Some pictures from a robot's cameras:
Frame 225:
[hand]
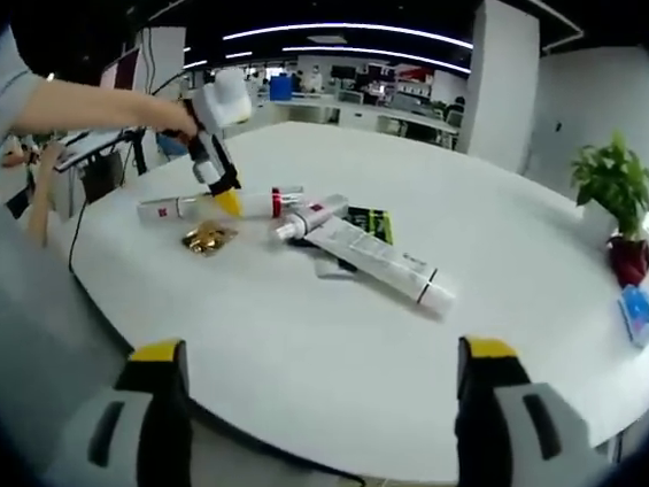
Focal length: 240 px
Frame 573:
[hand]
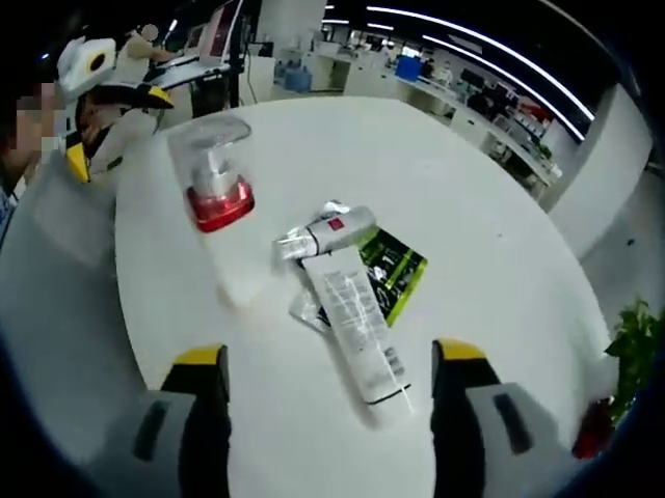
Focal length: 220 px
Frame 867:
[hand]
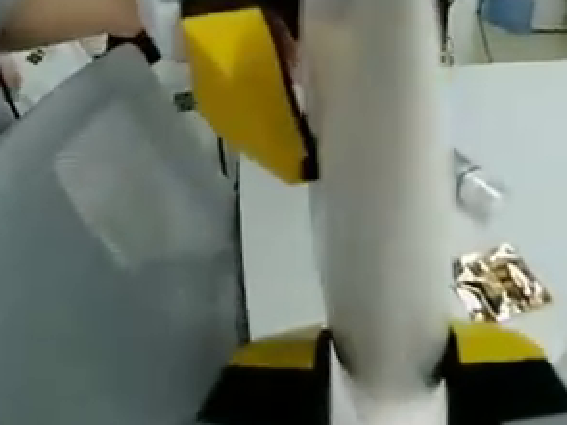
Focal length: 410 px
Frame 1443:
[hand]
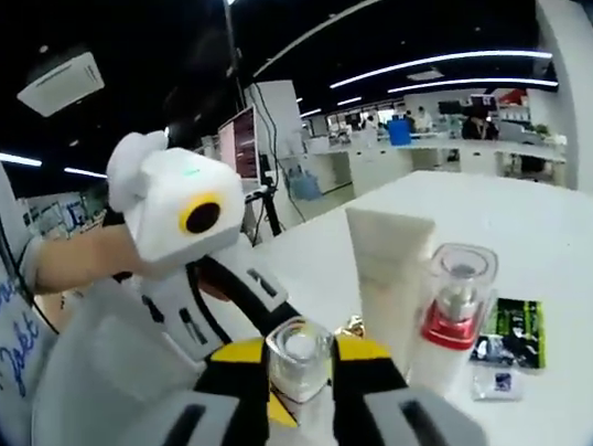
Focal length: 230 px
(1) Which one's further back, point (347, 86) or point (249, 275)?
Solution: Point (347, 86).
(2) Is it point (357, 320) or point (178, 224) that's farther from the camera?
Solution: Point (357, 320).
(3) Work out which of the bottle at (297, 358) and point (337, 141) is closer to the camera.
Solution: The bottle at (297, 358).
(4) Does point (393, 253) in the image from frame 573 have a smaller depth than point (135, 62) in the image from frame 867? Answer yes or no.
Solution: Yes.
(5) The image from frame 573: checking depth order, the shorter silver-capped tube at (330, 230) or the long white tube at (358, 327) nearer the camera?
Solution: The long white tube.
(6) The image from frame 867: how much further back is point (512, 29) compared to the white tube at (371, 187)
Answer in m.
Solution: Approx. 2.732 m.
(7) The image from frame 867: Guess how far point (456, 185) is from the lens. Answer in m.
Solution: Approx. 0.328 m.
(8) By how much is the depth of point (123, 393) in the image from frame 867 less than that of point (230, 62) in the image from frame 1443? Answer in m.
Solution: 0.201 m.
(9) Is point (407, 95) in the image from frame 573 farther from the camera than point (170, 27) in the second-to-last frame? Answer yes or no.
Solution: Yes.
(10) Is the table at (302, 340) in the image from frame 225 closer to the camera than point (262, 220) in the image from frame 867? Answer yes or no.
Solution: Yes.
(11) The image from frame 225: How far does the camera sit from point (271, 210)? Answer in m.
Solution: Approx. 0.347 m.
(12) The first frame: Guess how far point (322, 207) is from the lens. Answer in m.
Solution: Approx. 0.322 m.
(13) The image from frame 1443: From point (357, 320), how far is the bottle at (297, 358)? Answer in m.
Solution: Approx. 0.208 m.
